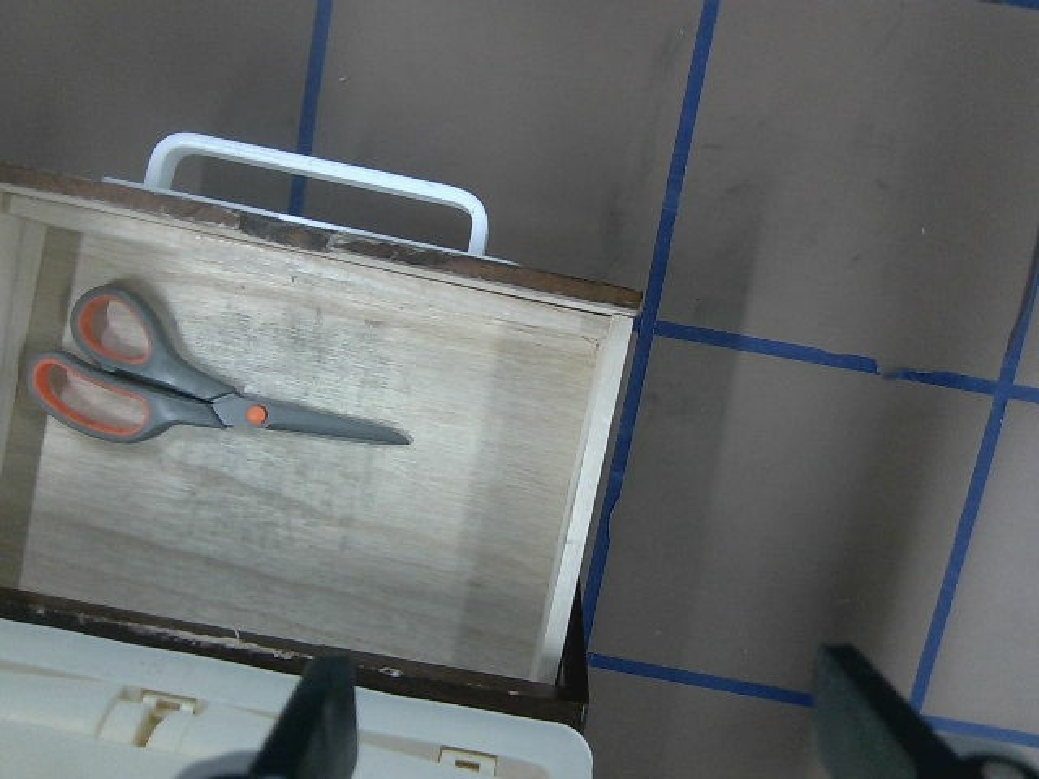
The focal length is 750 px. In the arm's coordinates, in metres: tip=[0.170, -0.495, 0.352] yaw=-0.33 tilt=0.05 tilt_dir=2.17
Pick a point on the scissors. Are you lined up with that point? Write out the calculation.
Scissors: at (159, 390)
Where the gripper would land: (567, 473)
Error right in the picture ≈ -0.210 m
Error up in the picture ≈ 0.046 m
Picture right, in the arm's axes = (cos(yaw), sin(yaw)) = (cos(-0.33), sin(-0.33)) = (0.946, -0.324)
Picture up, in the arm's axes = (-sin(yaw), cos(yaw)) = (0.324, 0.946)
Move = error right · picture right + error up · picture up = -0.210 · (0.946, -0.324) + 0.046 · (0.324, 0.946) = (-0.184, 0.112) m
Goal = tip + move = (0.170, -0.495) + (-0.184, 0.112) = (-0.014, -0.383) m
Distance to move = √((-0.184)² + 0.112²) = 0.215 m
Lined up (within 0.02 m)? 0.215 ≥ 0.02, so no
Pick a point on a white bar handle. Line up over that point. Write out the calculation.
White bar handle: at (174, 146)
Where the gripper would land: (567, 473)
Error right in the picture ≈ -0.183 m
Error up in the picture ≈ 0.164 m
Picture right, in the arm's axes = (cos(yaw), sin(yaw)) = (cos(-0.33), sin(-0.33)) = (0.946, -0.324)
Picture up, in the arm's axes = (-sin(yaw), cos(yaw)) = (0.324, 0.946)
Move = error right · picture right + error up · picture up = -0.183 · (0.946, -0.324) + 0.164 · (0.324, 0.946) = (-0.120, 0.214) m
Goal = tip + move = (0.170, -0.495) + (-0.120, 0.214) = (0.050, -0.281) m
Distance to move = √((-0.120)² + 0.214²) = 0.245 m
Lined up before moving (within 0.02 m)? 0.245 ≥ 0.02, so no
